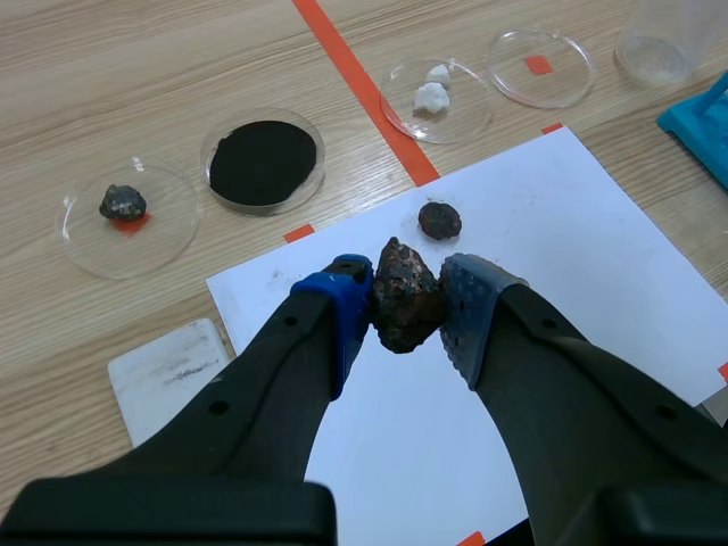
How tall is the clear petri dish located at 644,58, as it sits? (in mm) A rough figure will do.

20

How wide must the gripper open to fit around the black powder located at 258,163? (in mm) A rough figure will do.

74

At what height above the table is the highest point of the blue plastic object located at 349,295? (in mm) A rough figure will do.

157

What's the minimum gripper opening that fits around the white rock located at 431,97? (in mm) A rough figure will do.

25

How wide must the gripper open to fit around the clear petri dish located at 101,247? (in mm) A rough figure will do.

90

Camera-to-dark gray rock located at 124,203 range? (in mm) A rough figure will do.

285

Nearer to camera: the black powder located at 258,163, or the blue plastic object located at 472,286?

blue plastic object

